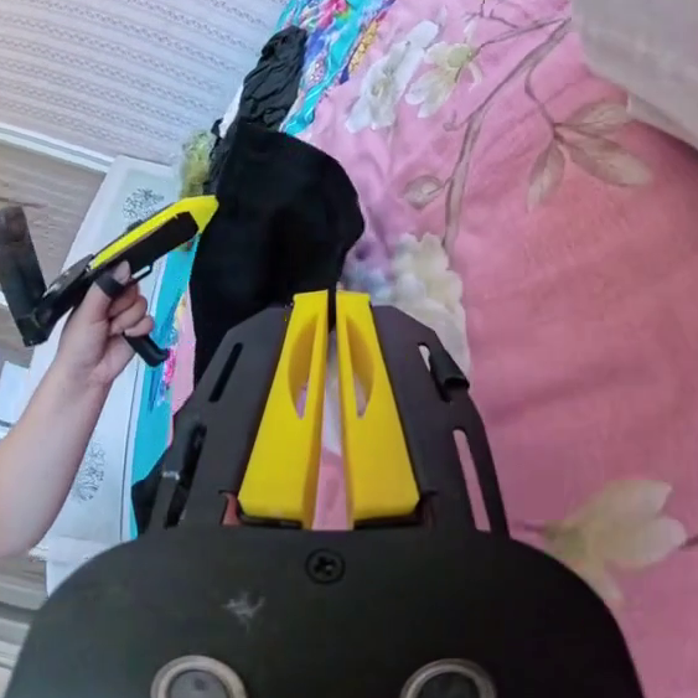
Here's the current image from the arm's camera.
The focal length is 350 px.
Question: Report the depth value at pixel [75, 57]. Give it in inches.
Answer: I'd say 35.8 inches.

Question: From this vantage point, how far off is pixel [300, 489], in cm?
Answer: Estimated at 6.6 centimetres.

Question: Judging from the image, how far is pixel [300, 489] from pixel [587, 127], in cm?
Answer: 18.3 centimetres

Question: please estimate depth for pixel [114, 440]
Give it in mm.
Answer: Looks like 1118 millimetres.

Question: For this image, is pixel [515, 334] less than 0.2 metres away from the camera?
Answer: Yep

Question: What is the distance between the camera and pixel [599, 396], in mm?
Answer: I'd say 115 millimetres.

